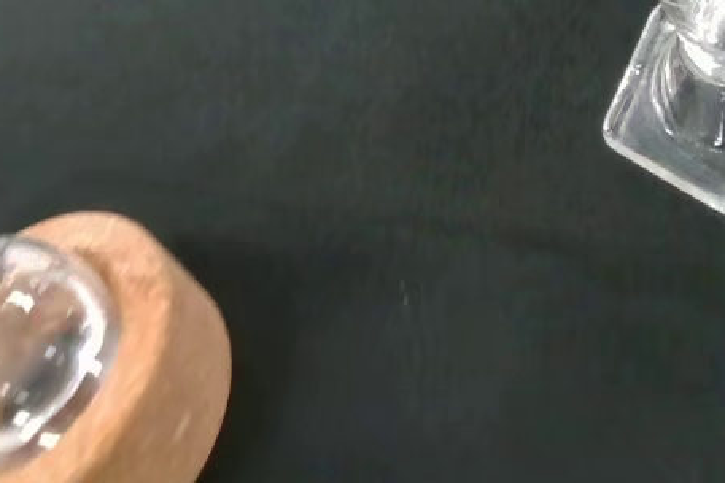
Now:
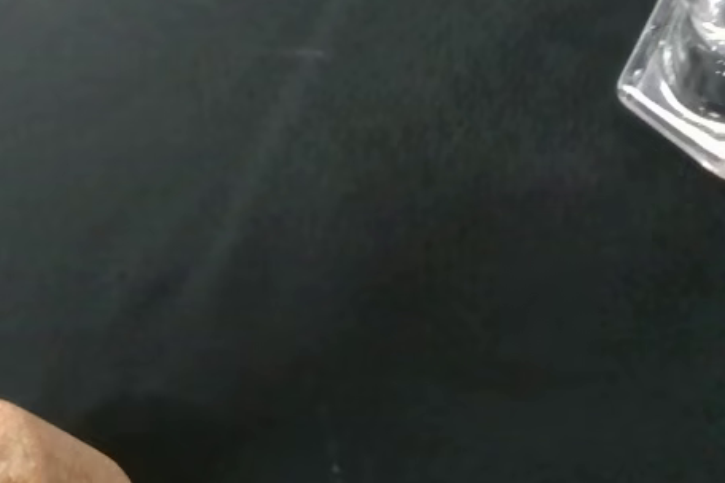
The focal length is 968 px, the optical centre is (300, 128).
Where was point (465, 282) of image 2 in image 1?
[520, 169]
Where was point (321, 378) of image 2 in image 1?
[388, 232]
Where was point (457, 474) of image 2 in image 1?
[509, 310]
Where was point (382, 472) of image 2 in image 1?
[444, 305]
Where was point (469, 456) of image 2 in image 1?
[520, 299]
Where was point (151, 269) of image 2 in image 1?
[218, 130]
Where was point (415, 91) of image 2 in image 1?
[477, 10]
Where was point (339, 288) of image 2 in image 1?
[404, 164]
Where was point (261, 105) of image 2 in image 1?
[325, 3]
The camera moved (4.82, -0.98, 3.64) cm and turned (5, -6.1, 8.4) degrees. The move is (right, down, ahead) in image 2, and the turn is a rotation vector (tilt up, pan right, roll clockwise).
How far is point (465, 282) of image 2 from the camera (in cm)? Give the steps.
Match in image 1: (520, 169)
Lens distortion: small
With the camera's turn undone = (520, 169) rotated by (-5, 6.1, -8.4) degrees = (643, 215)
Shift in x = 643 - 465 = 178 px
Pixels from centre = 643 - 300 = 343 px
Depth = (focal length × move right - pixels from centre × move ahead) / shift = (968 × 4.82 - 343 × 3.64) / 178 = (4665.76 - 1248.52) / 178 = 3417.24 / 178 = 19.2 cm
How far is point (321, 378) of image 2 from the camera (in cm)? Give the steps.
Match in image 1: (388, 232)
Lens distortion: small
With the camera's turn undone = (388, 232) rotated by (-5, 6.1, -8.4) degrees = (516, 299)
Shift in x = 516 - 321 = 195 px
Pixels from centre = 516 - 300 = 216 px
Depth = (focal length × move right - pixels from centre × move ahead) / shift = (968 × 4.82 - 216 × 3.64) / 195 = (4665.76 - 786.24) / 195 = 3879.52 / 195 = 19.9 cm
